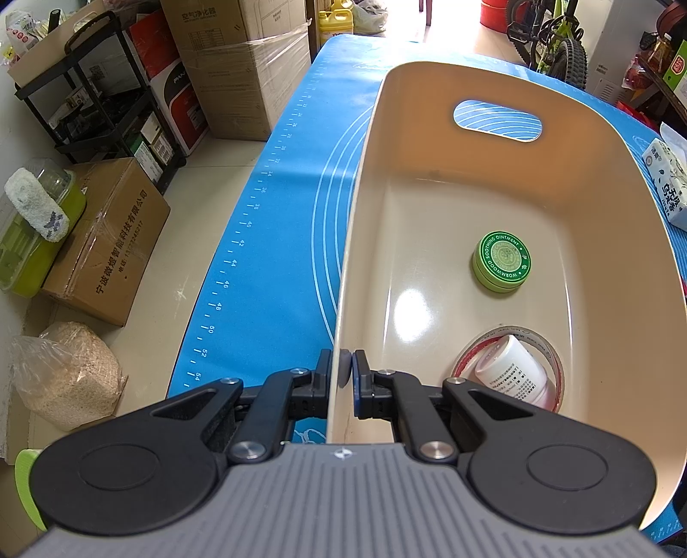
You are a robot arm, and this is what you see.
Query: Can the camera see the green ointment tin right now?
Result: yep
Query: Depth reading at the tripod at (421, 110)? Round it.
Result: no tripod visible
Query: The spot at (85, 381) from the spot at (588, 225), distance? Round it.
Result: about 36 inches
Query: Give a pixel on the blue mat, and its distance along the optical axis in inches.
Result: (275, 214), 11 inches
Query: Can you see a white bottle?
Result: yep
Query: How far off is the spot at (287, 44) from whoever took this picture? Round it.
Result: about 31 inches
